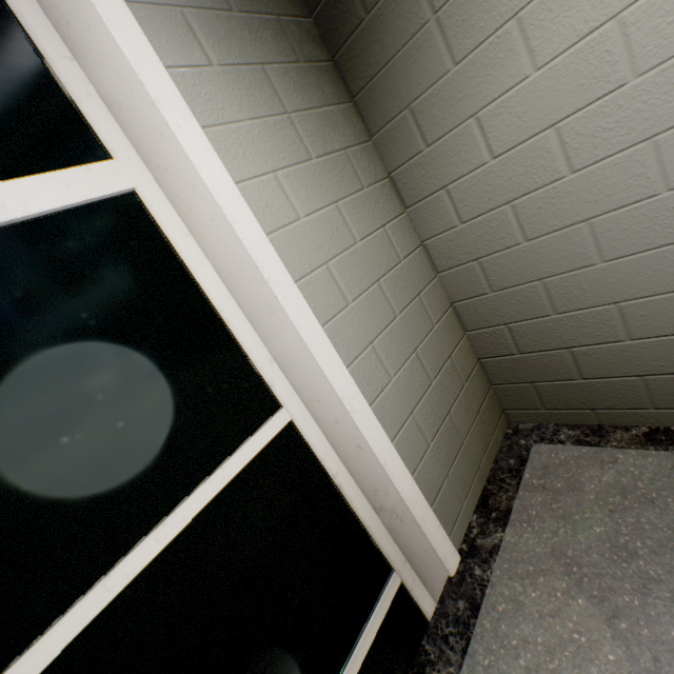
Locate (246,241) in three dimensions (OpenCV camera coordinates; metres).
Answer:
(-0.26, -0.27, 0.96)

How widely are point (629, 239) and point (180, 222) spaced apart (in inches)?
57.4

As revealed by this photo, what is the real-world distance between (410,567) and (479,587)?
290 millimetres

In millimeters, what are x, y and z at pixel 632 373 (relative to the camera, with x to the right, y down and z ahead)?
(1174, 144, 1339)

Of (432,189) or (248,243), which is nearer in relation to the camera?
(248,243)

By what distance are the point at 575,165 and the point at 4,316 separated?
1.66 metres

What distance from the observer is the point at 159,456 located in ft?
3.00

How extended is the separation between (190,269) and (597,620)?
159 centimetres

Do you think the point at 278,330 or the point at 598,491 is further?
the point at 598,491

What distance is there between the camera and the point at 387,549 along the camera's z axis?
134 centimetres

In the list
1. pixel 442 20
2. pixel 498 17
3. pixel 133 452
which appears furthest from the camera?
pixel 442 20

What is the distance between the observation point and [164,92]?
88 cm

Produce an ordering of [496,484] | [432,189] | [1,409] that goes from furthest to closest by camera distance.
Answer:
[496,484] → [432,189] → [1,409]

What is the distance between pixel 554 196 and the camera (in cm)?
118

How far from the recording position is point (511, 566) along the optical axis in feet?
4.00

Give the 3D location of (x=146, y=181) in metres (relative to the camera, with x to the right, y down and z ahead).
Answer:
(-0.56, -0.45, 0.99)

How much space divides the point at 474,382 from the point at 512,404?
279 millimetres

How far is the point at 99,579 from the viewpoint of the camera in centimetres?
79

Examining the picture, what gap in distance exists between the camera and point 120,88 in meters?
0.89

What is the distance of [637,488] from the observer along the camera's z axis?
1226mm

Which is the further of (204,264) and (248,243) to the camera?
(204,264)

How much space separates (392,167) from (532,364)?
1103 millimetres

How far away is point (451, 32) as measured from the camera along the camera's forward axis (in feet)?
3.66
